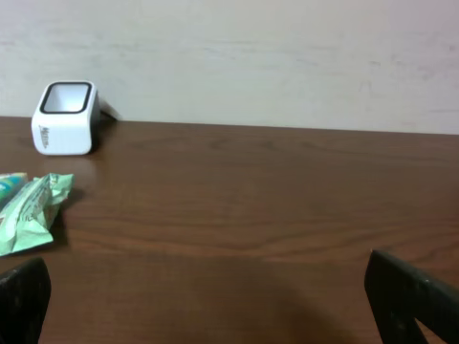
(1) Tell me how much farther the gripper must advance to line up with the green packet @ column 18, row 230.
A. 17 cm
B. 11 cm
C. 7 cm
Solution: A.
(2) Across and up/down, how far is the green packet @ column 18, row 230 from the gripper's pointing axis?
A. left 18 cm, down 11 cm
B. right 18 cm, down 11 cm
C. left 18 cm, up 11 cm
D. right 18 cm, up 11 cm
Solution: A.
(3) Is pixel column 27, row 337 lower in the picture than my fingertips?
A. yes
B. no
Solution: A.
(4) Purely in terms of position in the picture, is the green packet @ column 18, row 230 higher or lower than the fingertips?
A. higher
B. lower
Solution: A.
